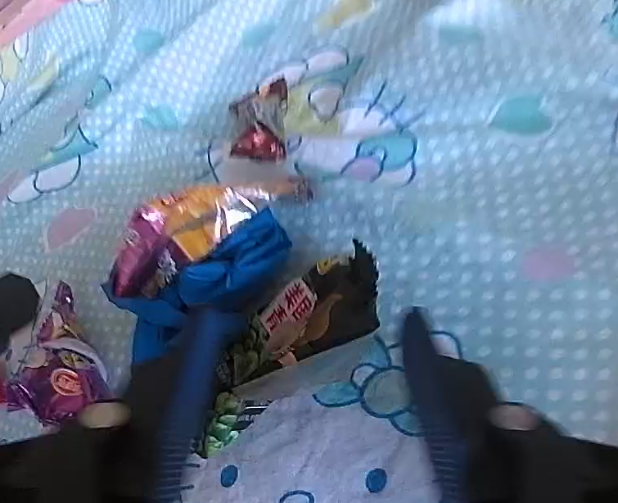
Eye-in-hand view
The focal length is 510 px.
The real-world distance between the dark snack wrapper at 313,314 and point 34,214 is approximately 8.5 in.
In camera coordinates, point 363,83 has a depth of 8.4 in.
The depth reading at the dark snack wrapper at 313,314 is 5.3 in.
